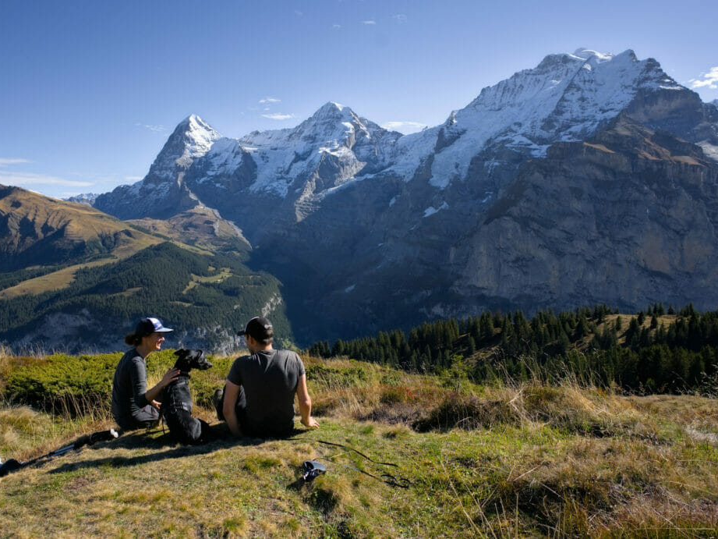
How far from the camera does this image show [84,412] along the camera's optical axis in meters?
10.0

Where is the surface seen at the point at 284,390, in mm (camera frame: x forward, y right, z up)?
(6879, -1292, -2105)

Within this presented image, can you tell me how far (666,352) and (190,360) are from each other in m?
33.8

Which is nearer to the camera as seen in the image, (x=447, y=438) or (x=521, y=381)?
(x=447, y=438)

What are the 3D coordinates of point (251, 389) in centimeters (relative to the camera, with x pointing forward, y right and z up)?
(677, -183, -206)

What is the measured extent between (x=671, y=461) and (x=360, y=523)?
3996 mm

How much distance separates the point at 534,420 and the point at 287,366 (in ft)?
15.4

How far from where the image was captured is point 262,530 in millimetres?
4456

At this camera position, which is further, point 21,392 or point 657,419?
point 21,392

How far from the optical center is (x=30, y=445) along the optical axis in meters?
8.34

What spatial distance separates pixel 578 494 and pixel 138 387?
23.8 ft

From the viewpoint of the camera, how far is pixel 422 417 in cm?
858

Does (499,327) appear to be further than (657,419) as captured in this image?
Yes

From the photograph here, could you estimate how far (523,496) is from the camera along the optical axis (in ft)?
16.0

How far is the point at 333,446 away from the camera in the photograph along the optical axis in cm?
659

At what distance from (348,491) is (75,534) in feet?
9.92

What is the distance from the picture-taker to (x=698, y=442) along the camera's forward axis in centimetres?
597

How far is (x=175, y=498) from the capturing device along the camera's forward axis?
5.01 m

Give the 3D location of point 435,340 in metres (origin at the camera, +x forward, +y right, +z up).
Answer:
(65.47, 12.54, -11.81)

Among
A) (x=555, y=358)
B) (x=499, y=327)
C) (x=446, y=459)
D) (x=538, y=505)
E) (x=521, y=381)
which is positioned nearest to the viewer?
(x=538, y=505)

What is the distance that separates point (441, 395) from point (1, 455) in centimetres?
941

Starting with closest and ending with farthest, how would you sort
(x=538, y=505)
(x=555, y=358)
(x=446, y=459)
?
(x=538, y=505) → (x=446, y=459) → (x=555, y=358)

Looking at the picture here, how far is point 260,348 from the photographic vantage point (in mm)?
6852
